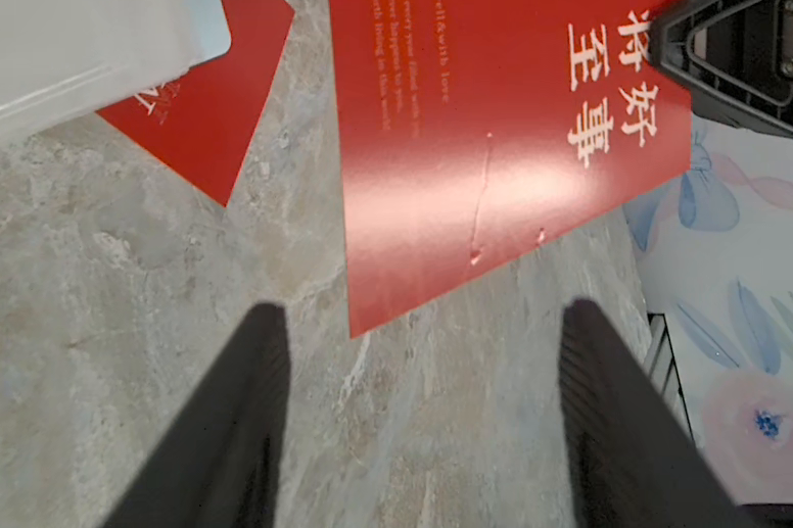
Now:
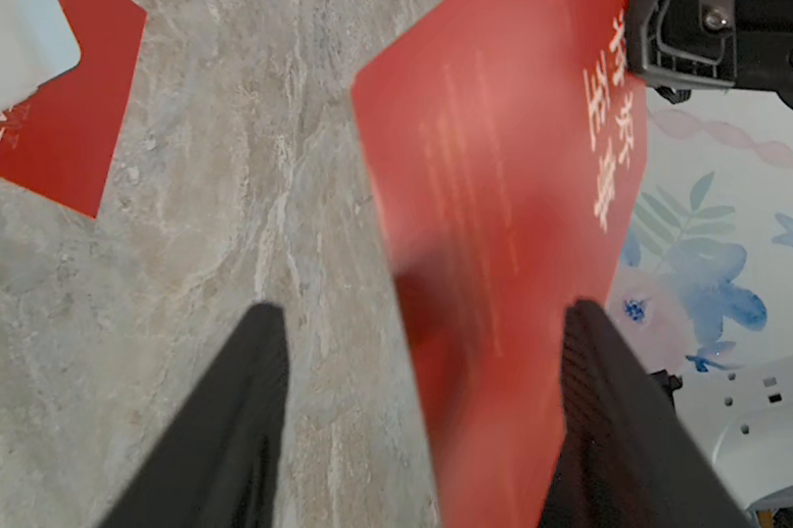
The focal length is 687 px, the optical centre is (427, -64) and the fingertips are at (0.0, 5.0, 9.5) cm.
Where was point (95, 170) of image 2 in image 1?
[231, 158]
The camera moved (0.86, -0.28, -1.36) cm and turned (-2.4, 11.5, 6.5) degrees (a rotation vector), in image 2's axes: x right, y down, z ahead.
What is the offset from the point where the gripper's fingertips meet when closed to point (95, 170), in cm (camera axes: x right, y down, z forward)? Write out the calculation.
In image 1: (231, 158)
Lens distortion: small
With the camera's turn undone = (231, 158) rotated by (2.4, -11.5, -6.5) degrees = (103, 173)
Parallax in x = 103 - 95 = 8 px, too small to triangulate
Depth by eye ≈ 27.1 cm
Right of the camera ≈ -13.1 cm
Down from the camera ≈ 8.6 cm
From the fingertips = (right, down, depth) - fingertips = (-13.1, 8.6, 27.1) - (0.0, 5.0, 9.5) = (-13.1, 3.6, 17.6) cm
Would closing now pinch that exact spot? no
